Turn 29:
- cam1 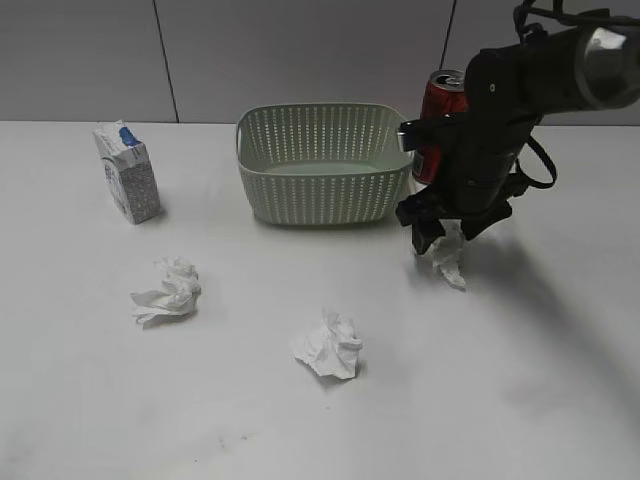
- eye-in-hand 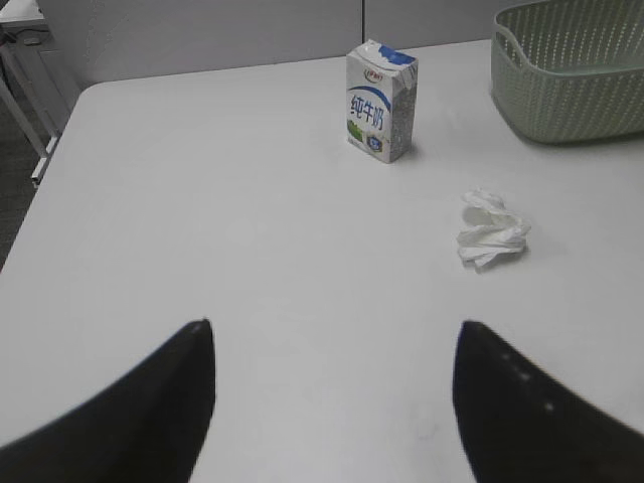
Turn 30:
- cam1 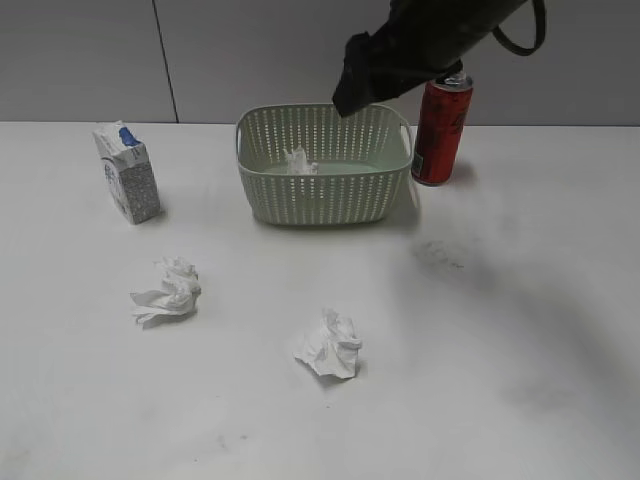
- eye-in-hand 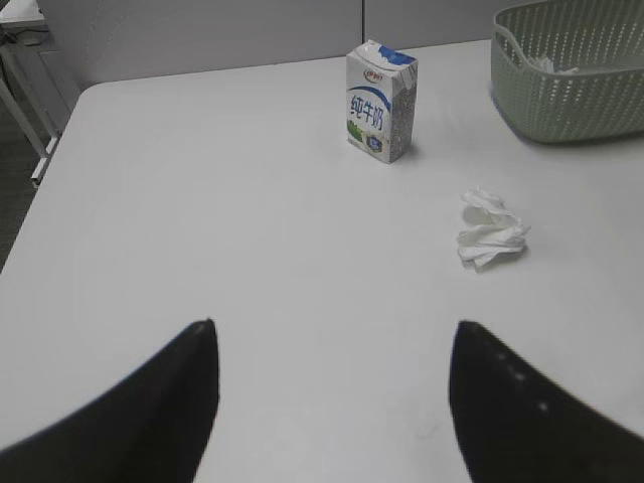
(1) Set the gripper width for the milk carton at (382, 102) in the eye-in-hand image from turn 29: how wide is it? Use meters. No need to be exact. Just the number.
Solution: 0.07
